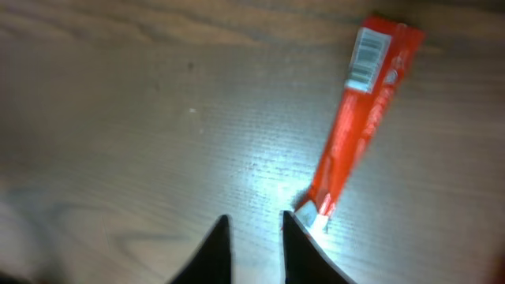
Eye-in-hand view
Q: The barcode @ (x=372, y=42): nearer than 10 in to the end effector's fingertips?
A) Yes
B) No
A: A)
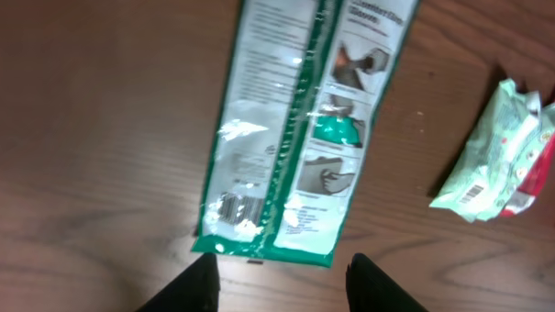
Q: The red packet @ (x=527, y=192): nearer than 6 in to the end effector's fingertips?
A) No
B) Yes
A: A)
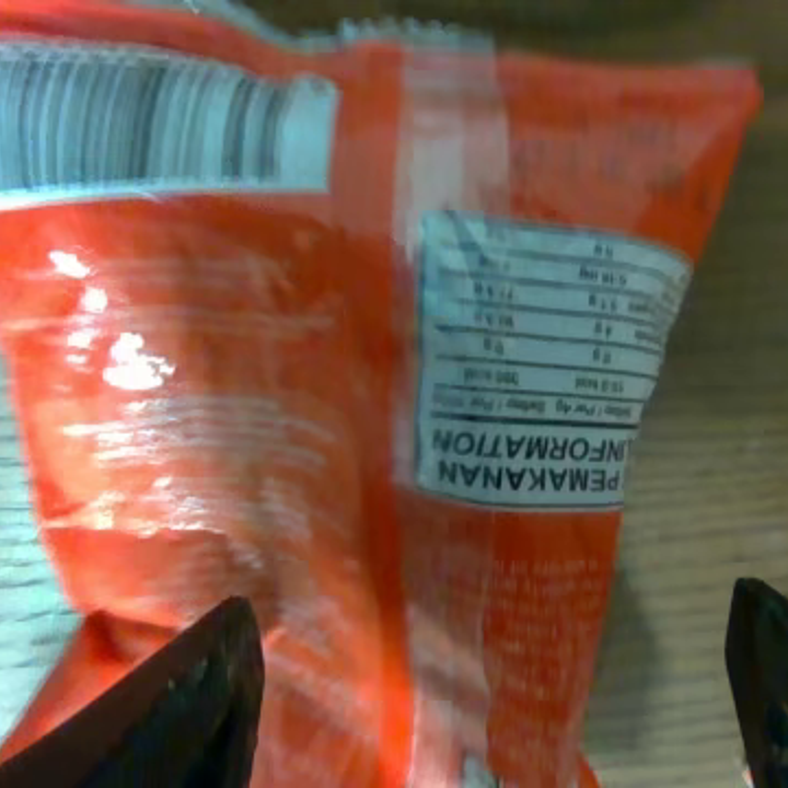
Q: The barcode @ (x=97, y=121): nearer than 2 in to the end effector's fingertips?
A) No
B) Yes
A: A)
